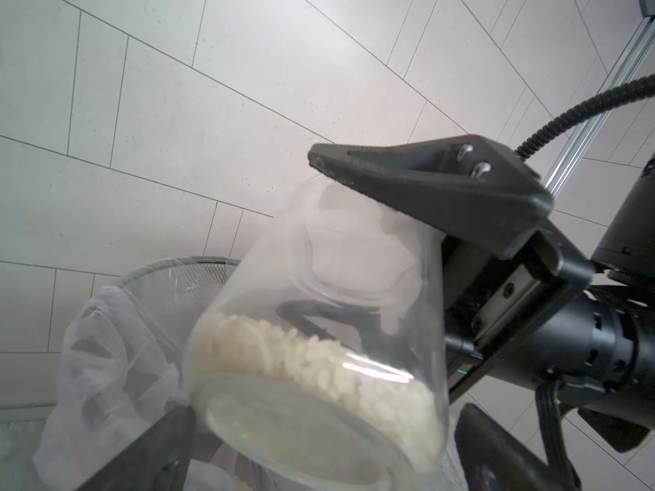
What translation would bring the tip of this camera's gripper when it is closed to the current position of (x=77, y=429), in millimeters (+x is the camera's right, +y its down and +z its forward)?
(-119, 28, 34)

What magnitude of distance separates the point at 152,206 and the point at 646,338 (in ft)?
1.574

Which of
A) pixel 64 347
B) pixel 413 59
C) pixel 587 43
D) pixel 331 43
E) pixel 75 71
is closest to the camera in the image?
pixel 64 347

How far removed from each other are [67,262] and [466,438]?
48.1cm

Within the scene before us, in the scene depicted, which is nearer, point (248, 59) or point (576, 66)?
point (248, 59)

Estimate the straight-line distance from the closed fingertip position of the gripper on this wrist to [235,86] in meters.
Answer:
0.374

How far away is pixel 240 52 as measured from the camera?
1.123 feet

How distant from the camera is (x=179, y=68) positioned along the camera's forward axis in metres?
0.333

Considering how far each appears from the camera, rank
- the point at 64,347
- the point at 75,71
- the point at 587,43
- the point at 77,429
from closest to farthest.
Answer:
the point at 77,429, the point at 64,347, the point at 75,71, the point at 587,43

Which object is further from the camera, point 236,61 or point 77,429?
point 236,61

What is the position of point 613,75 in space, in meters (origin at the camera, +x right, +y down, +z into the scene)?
(0.649, -0.359, 0.644)

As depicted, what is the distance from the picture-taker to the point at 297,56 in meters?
0.369

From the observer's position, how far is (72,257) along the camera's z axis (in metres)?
0.364

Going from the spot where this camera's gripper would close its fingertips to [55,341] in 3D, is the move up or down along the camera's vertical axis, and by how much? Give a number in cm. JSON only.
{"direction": "down", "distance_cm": 6.9}

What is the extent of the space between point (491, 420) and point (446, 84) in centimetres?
52.8

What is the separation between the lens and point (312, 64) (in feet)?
1.249

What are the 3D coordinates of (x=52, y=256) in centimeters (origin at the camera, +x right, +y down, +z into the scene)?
(-35.9, 1.3, 35.5)

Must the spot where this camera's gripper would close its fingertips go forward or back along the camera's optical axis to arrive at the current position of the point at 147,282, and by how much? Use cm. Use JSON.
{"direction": "forward", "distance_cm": 15.7}

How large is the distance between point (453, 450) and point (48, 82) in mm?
856

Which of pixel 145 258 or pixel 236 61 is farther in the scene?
pixel 145 258

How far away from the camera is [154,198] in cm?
37.7

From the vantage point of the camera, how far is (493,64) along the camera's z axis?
0.507 metres

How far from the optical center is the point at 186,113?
0.350m

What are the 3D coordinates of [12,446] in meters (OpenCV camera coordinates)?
(-0.369, 0.220, 0.306)

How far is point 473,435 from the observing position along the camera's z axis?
0.081 m

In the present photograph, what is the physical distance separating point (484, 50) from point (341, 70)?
0.911ft

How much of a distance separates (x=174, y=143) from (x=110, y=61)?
0.094 metres
